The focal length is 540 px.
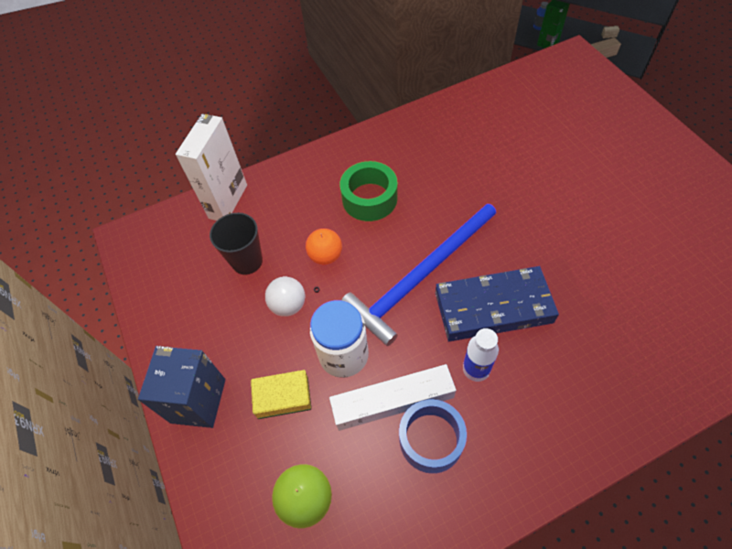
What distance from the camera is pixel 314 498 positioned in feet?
2.31

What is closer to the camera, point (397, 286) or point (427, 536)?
point (427, 536)

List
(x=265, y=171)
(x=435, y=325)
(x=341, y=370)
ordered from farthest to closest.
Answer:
1. (x=265, y=171)
2. (x=435, y=325)
3. (x=341, y=370)

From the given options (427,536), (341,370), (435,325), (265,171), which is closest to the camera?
(427,536)

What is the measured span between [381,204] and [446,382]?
0.35 metres

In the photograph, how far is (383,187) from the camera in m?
1.05

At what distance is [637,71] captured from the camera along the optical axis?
2.23m

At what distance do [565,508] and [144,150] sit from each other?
6.614 feet

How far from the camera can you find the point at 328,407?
838 millimetres

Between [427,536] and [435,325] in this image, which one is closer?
[427,536]

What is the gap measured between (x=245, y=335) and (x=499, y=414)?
43.2 centimetres

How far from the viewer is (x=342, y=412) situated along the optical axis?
2.605 ft

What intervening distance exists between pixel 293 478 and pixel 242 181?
585 millimetres

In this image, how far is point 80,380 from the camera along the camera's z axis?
3.709 feet

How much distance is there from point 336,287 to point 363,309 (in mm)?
81

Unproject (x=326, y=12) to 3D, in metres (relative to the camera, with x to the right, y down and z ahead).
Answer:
(-0.145, -0.957, 1.956)

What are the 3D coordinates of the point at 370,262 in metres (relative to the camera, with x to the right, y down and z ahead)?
(0.007, -0.022, 0.970)

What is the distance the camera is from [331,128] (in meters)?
2.17

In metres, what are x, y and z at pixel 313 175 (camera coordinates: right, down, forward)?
(-0.106, -0.201, 1.083)

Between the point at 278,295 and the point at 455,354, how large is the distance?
0.994ft

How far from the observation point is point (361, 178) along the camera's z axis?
104.6 cm

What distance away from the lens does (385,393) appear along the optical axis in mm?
805

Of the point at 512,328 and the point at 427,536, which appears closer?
the point at 427,536
